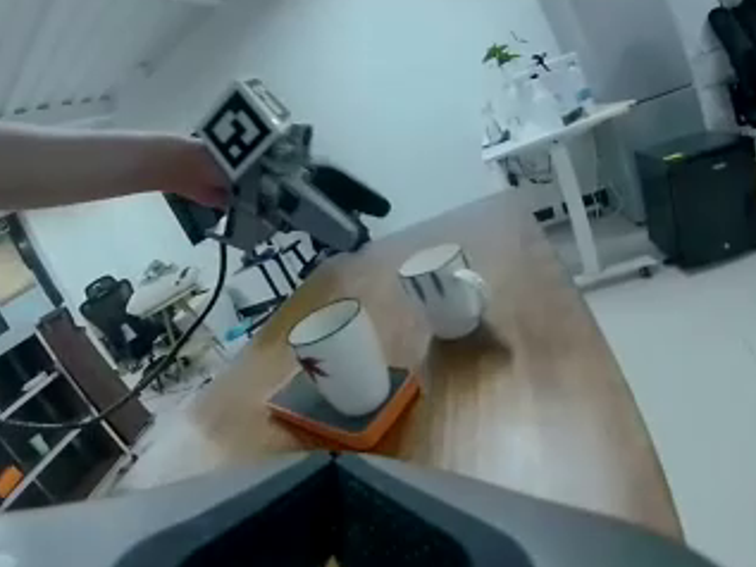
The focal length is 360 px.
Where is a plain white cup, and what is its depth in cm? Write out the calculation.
Position in the image: (442, 284)
Opposite edges: (422, 306), (475, 274)
Apparent size = sqrt((475 - 422)^2 + (306 - 274)^2) = 62 px
Real size: about 6.3 cm
Distance from the camera = focal length * real size / apparent size = 360 * 6.3 / 62 = 36.6 cm
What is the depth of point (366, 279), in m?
0.760
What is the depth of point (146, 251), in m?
3.829
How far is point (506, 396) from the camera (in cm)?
28.0
